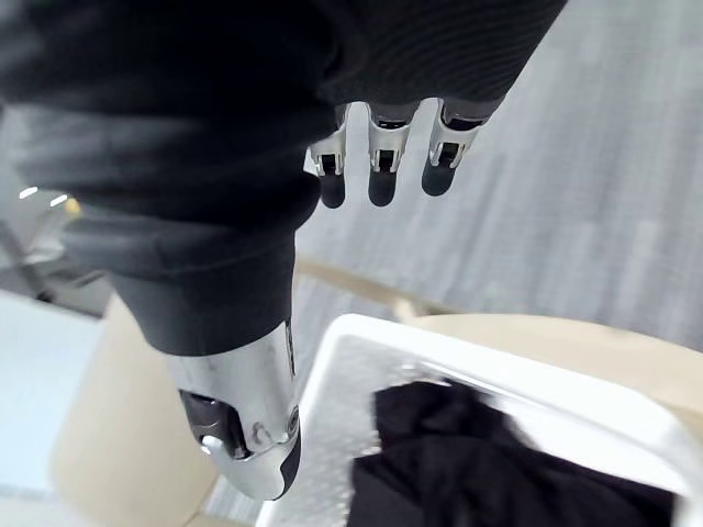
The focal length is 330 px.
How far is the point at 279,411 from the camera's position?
0.079 metres

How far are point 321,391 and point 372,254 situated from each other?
795 mm

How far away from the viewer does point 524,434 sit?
23.7cm

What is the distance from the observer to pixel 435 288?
88.9 centimetres

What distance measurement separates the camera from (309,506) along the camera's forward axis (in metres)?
0.284

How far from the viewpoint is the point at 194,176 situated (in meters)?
0.045

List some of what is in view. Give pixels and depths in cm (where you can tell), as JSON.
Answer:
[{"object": "basket", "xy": [361, 340]}, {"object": "clothes", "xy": [462, 450], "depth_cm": 24.5}]

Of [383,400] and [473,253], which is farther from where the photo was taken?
[473,253]

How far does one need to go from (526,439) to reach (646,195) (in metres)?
0.658

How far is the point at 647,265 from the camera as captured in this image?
1.968 ft

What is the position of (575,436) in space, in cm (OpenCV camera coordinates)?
(14.5, 9.9, 20.5)

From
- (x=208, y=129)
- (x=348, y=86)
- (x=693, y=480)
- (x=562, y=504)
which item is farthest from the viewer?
(x=562, y=504)

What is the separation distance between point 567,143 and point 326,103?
89.3 centimetres

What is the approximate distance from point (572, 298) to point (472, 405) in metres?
0.552

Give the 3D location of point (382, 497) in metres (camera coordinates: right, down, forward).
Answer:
(0.031, 0.171, 0.255)

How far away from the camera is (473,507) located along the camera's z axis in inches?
8.78

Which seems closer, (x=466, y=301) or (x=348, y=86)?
(x=348, y=86)

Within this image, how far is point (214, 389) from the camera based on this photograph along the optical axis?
0.067m
